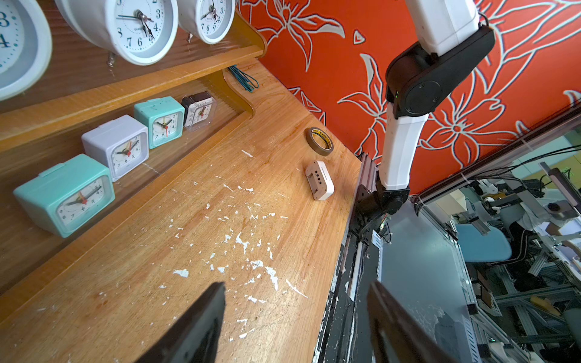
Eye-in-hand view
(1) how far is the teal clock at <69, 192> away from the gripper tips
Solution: approx. 9.3 in
